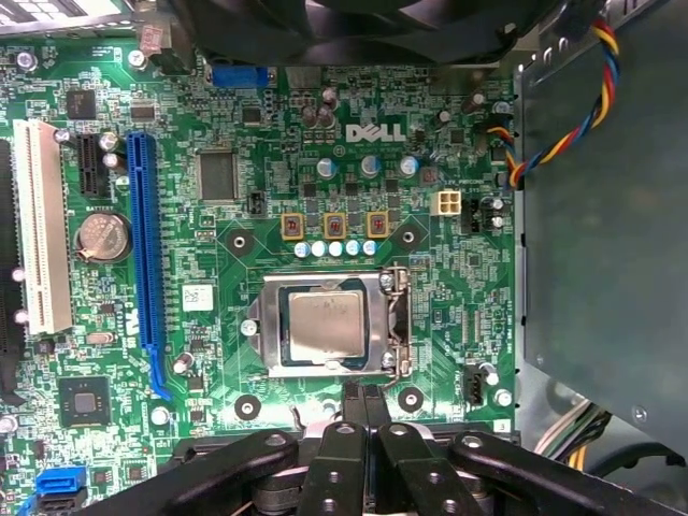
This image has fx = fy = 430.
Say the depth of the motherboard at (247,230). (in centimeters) 18.9
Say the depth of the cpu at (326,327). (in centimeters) 18.8
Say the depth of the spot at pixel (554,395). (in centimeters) 21.2
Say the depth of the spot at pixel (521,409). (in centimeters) 21.1
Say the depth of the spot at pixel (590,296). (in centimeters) 15.7
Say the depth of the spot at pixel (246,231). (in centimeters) 18.9
